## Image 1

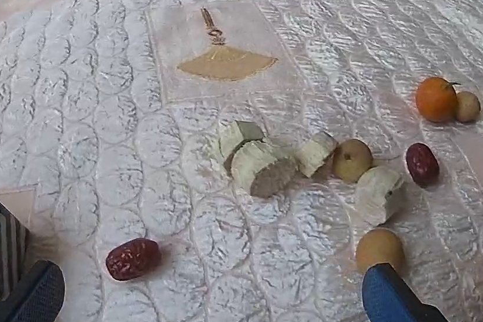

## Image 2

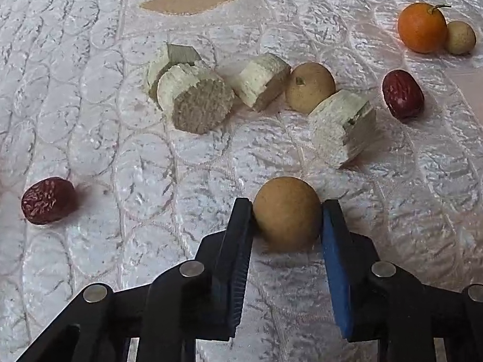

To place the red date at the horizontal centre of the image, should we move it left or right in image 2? left
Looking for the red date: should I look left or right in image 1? left
